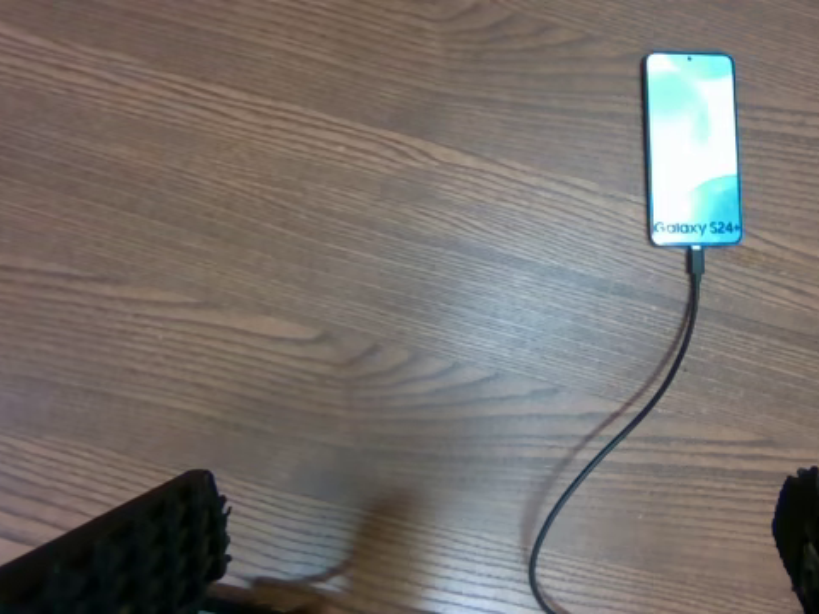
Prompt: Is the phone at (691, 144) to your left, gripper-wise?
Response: No.

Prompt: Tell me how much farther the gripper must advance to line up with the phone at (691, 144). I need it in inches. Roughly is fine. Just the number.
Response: 15

